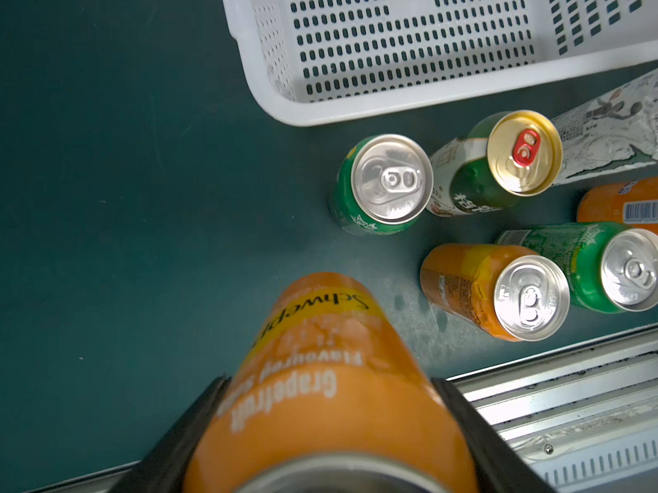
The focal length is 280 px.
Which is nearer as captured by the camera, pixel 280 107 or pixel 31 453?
pixel 280 107

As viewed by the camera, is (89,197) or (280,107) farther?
(89,197)

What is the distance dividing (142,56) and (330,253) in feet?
0.858

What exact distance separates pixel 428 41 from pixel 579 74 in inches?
5.85

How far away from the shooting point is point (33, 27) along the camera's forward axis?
0.263m

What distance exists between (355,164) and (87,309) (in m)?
0.291

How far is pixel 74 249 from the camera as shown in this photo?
0.272 meters

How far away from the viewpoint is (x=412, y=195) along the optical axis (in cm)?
18.0

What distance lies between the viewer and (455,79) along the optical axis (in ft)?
0.614

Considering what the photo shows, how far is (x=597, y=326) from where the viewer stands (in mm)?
312

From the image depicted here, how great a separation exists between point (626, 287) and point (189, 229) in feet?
1.182

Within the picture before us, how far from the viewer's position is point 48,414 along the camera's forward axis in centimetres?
27.4

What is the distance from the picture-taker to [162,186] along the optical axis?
276 millimetres

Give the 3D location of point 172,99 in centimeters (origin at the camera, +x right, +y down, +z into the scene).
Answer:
(-15.6, -13.8, 27.3)

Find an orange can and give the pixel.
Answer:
(327, 342)

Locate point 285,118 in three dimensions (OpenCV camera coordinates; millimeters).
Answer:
(-28, -79, 179)

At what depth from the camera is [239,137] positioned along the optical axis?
0.279 meters
